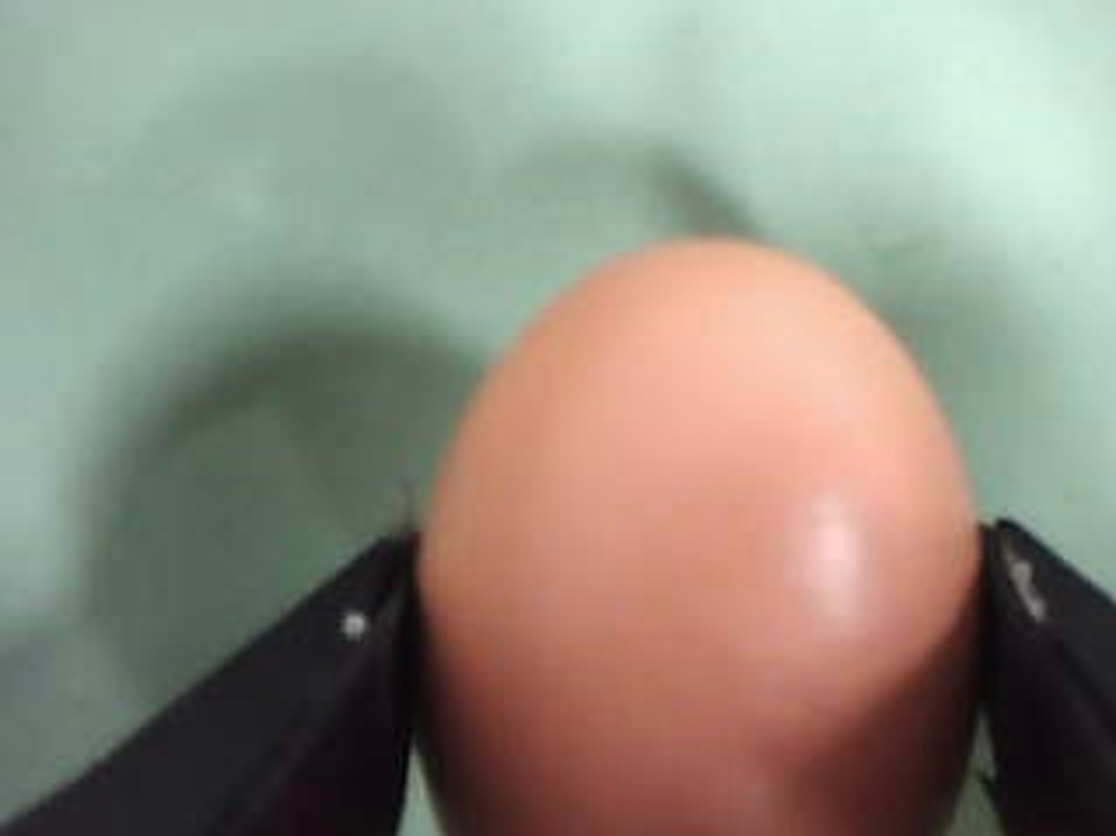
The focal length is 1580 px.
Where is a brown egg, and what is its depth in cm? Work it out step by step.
Position in the image: (708, 547)
Edge pixels: (428, 638), (977, 638)
Size in the image = 977 − 428 = 549 px
Actual size ≈ 4.0 cm
Depth = focal length × actual size / size in the image = 1580 × 4.0 / 549 = 11.5 cm
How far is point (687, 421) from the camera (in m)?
0.11
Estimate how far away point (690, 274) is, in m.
0.12
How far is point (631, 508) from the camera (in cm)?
10.9
